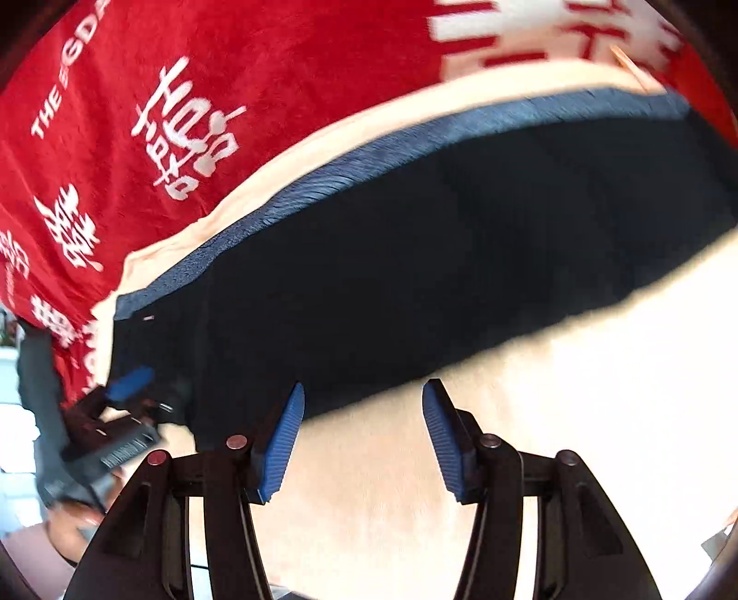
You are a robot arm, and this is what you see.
How much further from the camera does the spot at x=381, y=459 appear to be than the spot at x=509, y=334?
a) 2.2 centimeters
b) 1.2 centimeters
=> a
What distance is the spot at x=345, y=134 from the camera at?
a) 10.5 centimeters
b) 4.8 centimeters
c) 22.9 centimeters
=> c
Can you tell how far the spot at x=385, y=549 is from the camera?
a) 28.5 centimeters
b) 53.0 centimeters
c) 15.4 centimeters
=> c
Tell me if the spot at x=551, y=300 is beyond 20 centimeters from the camera.
a) Yes
b) No
=> b
What's the as-the-crow-flies distance from the spot at x=381, y=459 to the spot at x=349, y=333?
a) 5.5 centimeters
b) 8.8 centimeters
=> b
